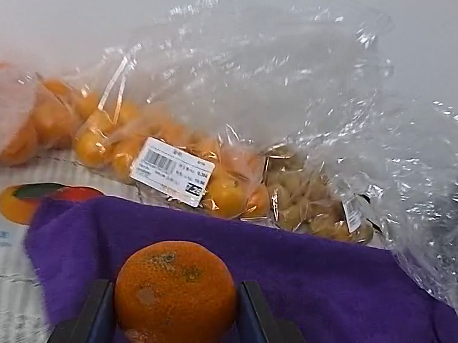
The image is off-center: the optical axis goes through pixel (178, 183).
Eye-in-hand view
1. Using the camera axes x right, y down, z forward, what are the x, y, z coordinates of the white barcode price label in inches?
(0.0, -0.8, 11.0)
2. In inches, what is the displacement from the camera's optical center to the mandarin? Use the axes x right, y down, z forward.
(0.0, 1.2, 4.2)
